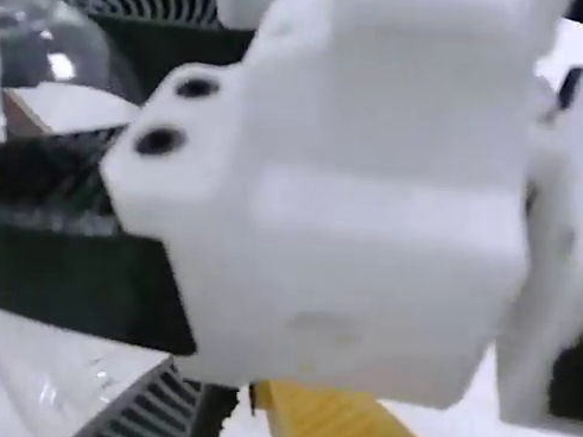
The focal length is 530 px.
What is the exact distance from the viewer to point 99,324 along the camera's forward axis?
0.079 meters

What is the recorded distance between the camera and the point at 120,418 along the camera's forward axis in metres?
0.091

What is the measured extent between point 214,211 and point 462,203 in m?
0.033

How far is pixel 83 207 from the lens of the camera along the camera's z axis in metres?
0.071

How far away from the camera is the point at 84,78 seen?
0.367ft

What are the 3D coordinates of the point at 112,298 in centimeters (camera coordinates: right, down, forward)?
(-2.6, 1.1, 7.6)

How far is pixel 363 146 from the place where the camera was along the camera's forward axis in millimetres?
74

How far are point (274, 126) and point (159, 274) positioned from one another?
0.026m

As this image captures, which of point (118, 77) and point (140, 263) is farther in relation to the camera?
point (118, 77)

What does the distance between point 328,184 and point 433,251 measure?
17mm

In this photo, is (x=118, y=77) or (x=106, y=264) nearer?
(x=106, y=264)

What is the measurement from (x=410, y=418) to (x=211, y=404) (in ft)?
0.516

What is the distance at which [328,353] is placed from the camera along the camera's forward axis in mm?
82

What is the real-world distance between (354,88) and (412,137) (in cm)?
1.0

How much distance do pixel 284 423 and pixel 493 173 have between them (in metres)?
0.056

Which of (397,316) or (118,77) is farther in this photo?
(118,77)

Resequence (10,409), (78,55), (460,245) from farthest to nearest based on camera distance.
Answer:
(10,409), (78,55), (460,245)

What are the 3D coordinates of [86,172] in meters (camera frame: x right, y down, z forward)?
(-0.029, -0.006, 0.076)

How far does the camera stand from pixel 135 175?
70 millimetres

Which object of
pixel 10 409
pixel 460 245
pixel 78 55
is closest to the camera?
pixel 460 245

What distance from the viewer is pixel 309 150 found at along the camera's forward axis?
0.243ft

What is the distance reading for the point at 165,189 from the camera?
69 mm

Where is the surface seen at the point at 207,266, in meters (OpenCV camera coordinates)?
(-0.012, 0.007, 0.075)
